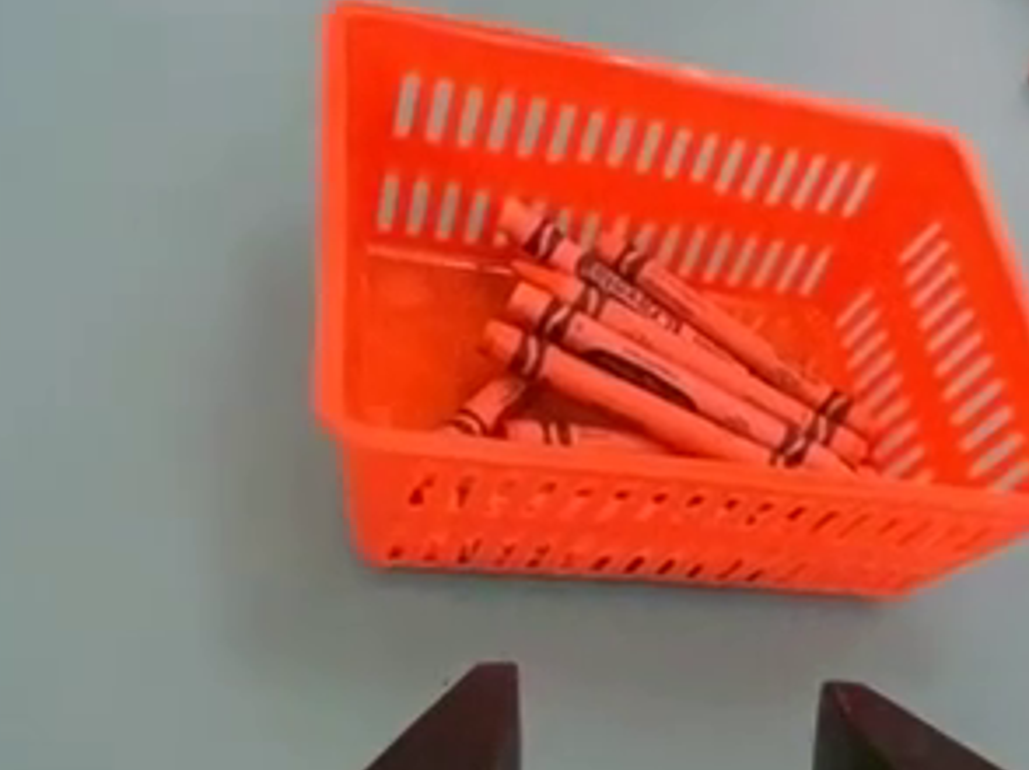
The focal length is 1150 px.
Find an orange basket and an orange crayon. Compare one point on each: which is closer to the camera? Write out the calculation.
Orange basket: pixel (806, 201), depth ≈ 27.6 cm
Orange crayon: pixel (533, 358), depth ≈ 24.2 cm
Comparison: 24.2 < 27.6
Answer: orange crayon
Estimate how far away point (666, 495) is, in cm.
20.1
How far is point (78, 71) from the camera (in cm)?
27.2
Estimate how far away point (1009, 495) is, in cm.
21.0
